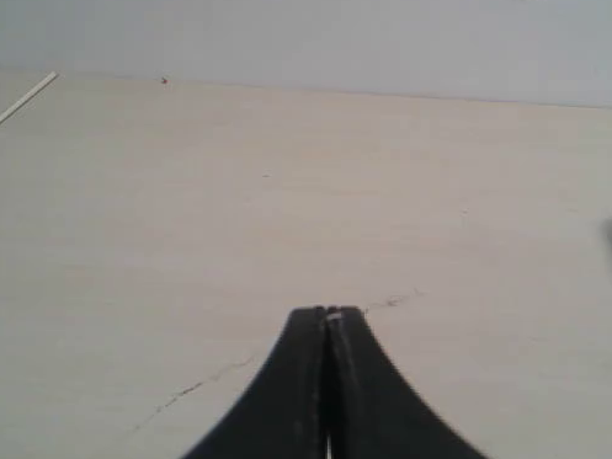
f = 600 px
Q: Need depth of the spot at (409, 127) from the camera. Measure in cm. Leave out the unit.
A: 61.1
Q: How far is it from the spot at (475, 79) over to the spot at (341, 281)? Measure in cm. Leave out the unit.
A: 35.7
Q: How far off is the spot at (99, 35) from whoever took this picture? Measure in cm. Leave out the unit.
A: 67.1
Q: How far from the camera would you say the spot at (261, 255) is? Measure in cm. Leave out the unit.
A: 43.3
Q: Give me the depth of the spot at (341, 281). Measure in cm. Leave out the unit.
A: 41.1
Q: How far is the spot at (475, 79) from me, looking through this camera? Measure in cm. Leave out the unit.
A: 65.7
Q: From the camera, how far is the spot at (95, 390)? Measure in cm. Leave out the unit.
A: 33.5
Q: Measure the straight-line distance from the spot at (238, 188) to the spot at (99, 35). Measure in cm. Leave out the unit.
A: 30.0
